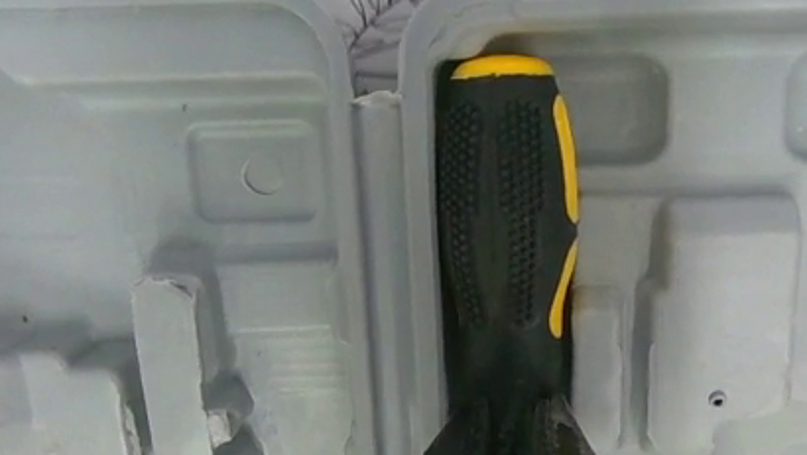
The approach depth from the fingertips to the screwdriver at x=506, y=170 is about 0.009 metres.
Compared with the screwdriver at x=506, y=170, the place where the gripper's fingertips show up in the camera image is lower.
